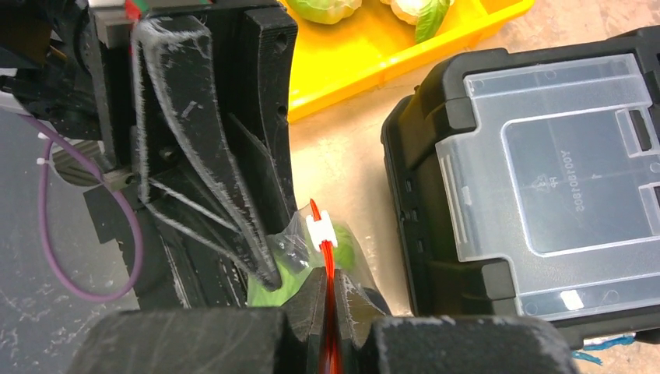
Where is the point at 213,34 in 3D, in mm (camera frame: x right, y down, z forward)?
(-47, -60, 128)

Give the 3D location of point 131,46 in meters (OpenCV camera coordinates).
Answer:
(-0.069, -0.049, 0.113)

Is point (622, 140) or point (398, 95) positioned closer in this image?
point (622, 140)

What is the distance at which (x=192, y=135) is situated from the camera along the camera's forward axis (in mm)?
124

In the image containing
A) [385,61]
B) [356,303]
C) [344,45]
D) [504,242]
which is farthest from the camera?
[344,45]

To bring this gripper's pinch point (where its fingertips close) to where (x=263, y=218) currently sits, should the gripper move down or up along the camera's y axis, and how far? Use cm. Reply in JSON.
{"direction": "up", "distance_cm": 2.2}

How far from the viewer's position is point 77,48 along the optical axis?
154 mm

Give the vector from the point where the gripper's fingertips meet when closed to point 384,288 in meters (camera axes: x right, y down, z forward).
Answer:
(0.057, 0.072, 0.229)

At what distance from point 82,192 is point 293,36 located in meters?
0.381

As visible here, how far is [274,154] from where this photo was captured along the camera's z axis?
156 millimetres

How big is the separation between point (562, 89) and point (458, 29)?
204 millimetres

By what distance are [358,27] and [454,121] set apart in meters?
0.296

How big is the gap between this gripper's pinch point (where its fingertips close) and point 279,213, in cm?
4.0

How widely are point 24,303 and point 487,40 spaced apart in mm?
626

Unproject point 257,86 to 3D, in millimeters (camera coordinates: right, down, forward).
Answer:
(-33, -43, 140)

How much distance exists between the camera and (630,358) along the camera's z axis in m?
0.358

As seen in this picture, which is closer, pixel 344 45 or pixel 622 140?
pixel 622 140

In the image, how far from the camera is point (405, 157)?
271 millimetres

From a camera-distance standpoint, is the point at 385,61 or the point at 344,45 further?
the point at 344,45

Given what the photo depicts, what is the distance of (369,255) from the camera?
0.381 metres

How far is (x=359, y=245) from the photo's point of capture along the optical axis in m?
0.381

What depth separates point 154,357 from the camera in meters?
0.030

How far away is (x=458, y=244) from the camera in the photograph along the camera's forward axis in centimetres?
19.1

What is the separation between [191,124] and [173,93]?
0.013 meters

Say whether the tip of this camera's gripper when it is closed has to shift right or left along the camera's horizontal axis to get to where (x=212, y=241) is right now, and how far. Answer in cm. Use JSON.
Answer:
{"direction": "left", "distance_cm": 6.0}

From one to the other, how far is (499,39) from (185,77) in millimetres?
436

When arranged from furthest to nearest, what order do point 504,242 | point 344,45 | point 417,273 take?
1. point 344,45
2. point 417,273
3. point 504,242
